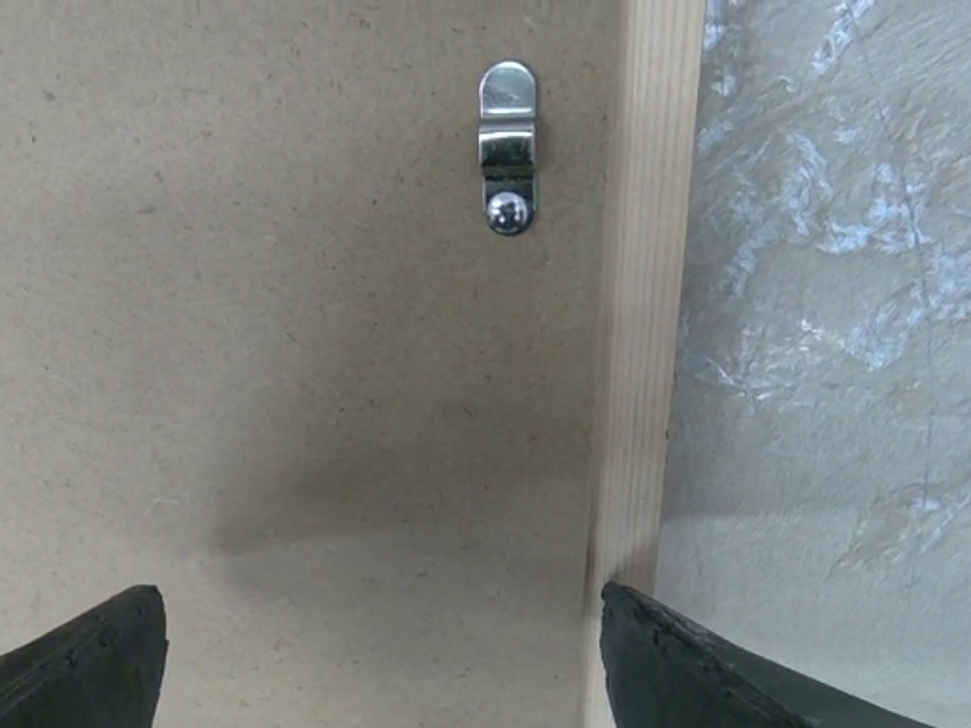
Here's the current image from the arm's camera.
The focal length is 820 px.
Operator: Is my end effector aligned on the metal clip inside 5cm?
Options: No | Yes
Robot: No
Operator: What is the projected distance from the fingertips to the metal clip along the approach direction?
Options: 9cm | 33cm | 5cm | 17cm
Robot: 5cm
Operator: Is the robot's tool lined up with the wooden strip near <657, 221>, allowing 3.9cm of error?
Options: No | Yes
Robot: No
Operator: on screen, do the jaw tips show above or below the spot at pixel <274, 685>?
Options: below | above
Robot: above
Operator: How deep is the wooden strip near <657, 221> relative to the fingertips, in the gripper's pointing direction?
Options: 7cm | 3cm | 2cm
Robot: 3cm
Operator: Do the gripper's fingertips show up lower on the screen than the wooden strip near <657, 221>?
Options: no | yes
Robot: yes
